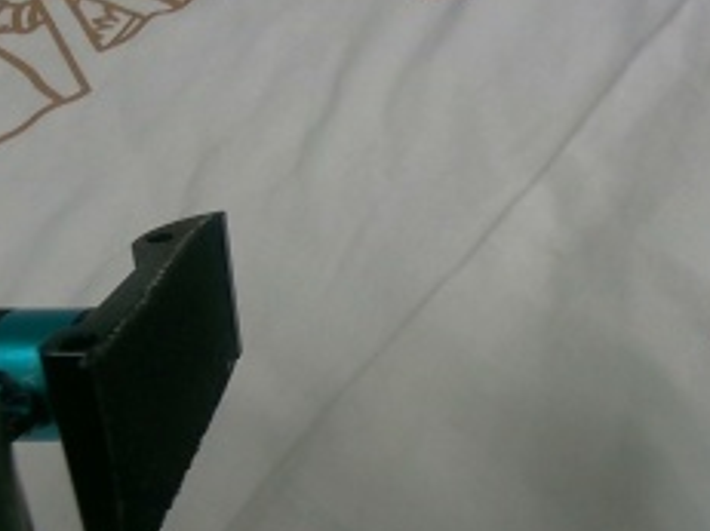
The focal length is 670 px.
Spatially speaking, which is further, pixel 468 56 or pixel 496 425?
pixel 468 56

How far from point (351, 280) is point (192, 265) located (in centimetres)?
5.1

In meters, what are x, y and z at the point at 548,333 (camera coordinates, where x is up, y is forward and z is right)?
(-0.013, 0.123, 0.037)

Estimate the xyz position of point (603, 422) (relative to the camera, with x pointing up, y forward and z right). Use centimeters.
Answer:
(-2.7, 11.1, 4.3)

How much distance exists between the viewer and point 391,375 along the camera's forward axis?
122 millimetres

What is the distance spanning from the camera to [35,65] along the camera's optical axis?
7.16 inches

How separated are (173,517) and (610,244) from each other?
9.5cm

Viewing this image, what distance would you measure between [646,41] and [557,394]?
0.336ft

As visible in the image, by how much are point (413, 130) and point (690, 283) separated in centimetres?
6.9

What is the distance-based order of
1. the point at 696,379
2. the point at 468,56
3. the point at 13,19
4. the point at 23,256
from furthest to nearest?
the point at 13,19 > the point at 468,56 > the point at 23,256 > the point at 696,379

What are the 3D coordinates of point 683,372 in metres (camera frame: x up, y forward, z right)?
(-0.019, 0.113, 0.058)

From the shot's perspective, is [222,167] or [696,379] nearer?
[696,379]

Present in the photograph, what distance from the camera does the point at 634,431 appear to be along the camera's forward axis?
0.109m

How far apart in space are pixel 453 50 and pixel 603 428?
10.4 cm

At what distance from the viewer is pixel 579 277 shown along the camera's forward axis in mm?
129

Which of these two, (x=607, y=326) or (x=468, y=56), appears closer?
(x=607, y=326)

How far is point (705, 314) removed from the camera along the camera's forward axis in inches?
4.68

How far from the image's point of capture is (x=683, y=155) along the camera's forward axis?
0.139 metres

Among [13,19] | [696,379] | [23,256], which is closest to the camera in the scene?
[696,379]

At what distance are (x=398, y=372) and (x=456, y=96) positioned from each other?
0.073 meters

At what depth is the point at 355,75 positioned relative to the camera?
16.9cm

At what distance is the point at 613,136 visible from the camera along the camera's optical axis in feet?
0.472

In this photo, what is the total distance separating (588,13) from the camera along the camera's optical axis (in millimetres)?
174
